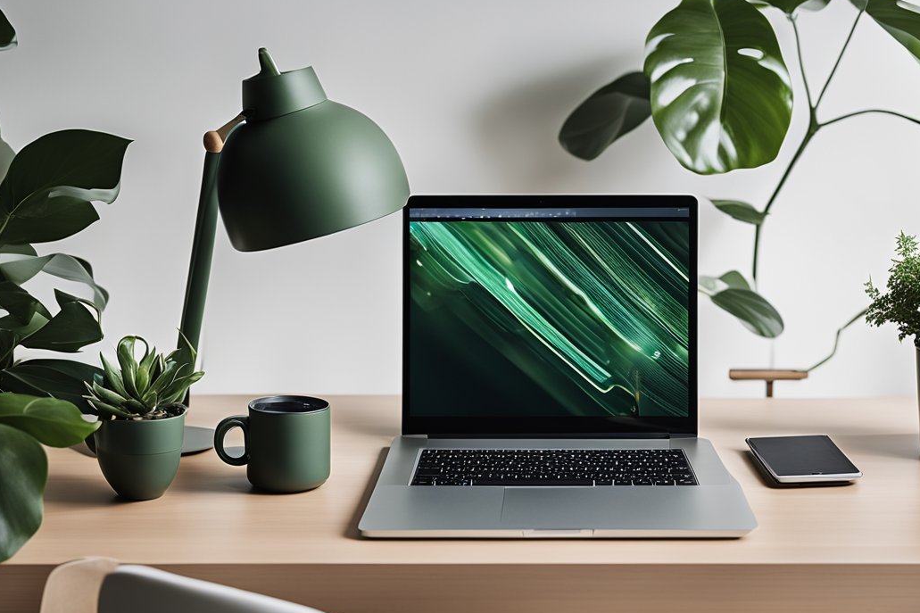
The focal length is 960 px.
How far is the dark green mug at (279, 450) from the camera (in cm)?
104.8
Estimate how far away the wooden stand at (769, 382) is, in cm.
150.8
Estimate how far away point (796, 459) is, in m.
1.117
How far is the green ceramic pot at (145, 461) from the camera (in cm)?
101.6
